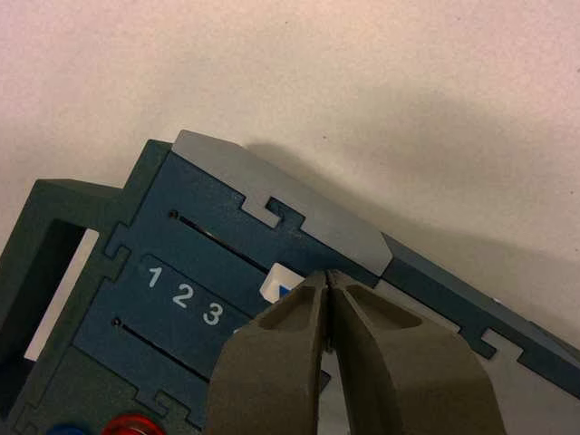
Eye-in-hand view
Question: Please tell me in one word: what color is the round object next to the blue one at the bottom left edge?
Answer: Red

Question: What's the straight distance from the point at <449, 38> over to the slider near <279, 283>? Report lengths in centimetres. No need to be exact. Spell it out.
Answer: seventeen centimetres

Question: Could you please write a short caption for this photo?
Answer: A robot gripper reaches toward a small white piece on a dark, numbered board resting on a pale surface.

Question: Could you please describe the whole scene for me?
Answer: A dark blue, green and grey board with interlocking, puzzle-like edges lies on a pale, speckled surface. It has a handle on the left, narrow slots and the white digits 1, 2 and 3. A dark two-fingered gripper comes in from the bottom, close to a small white piece with a blue mark.

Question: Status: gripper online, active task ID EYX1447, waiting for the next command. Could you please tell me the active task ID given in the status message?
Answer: EYX1447

